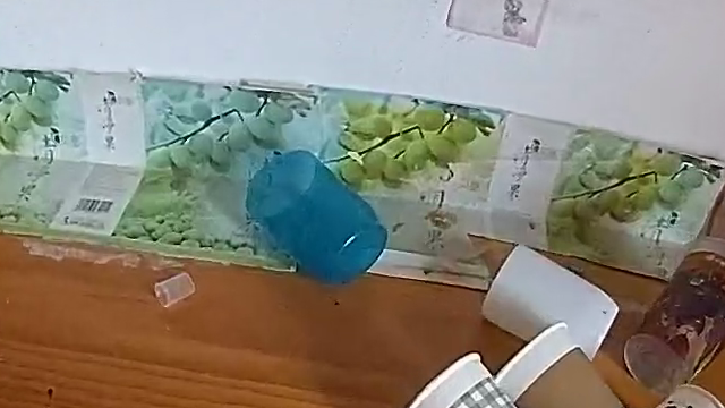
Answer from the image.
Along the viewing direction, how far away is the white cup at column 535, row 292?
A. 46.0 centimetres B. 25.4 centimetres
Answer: A
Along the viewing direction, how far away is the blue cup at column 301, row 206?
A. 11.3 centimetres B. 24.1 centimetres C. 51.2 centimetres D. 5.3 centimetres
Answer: C
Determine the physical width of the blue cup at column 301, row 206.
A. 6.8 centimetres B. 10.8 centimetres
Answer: A
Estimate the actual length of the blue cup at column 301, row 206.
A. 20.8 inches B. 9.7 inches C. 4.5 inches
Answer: C
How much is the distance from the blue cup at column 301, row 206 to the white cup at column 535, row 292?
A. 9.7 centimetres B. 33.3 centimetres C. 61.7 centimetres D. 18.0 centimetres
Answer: D
